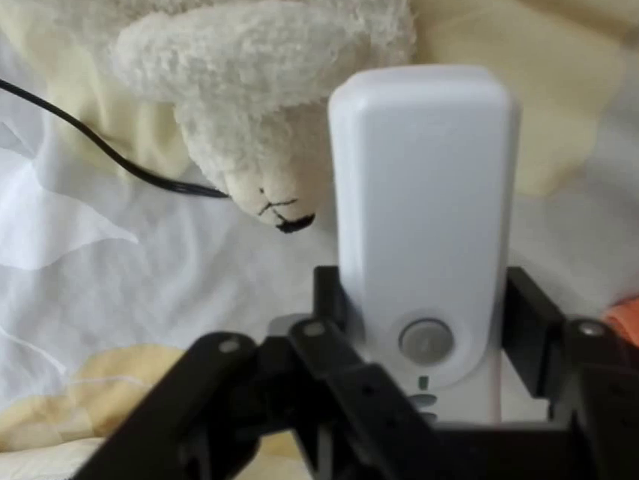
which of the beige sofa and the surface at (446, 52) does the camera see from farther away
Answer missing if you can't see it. missing
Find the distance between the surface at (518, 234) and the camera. It's roughly 23.4 cm from the lens.
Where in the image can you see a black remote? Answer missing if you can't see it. missing
